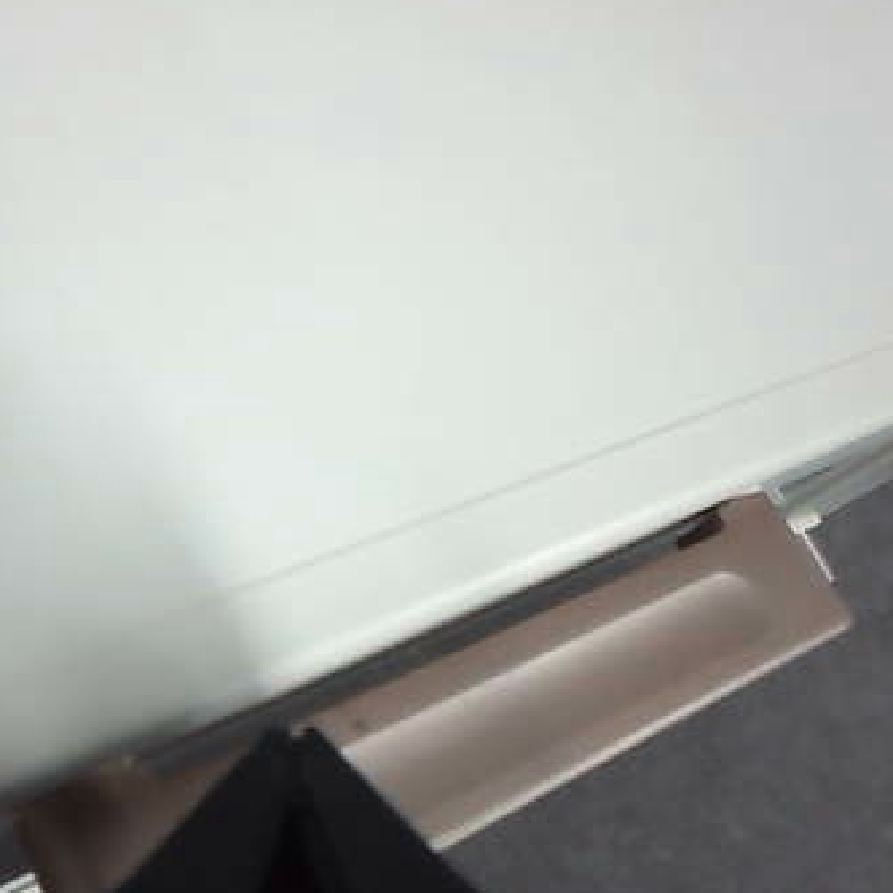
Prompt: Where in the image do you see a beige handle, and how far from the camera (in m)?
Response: (x=593, y=685), 0.174 m

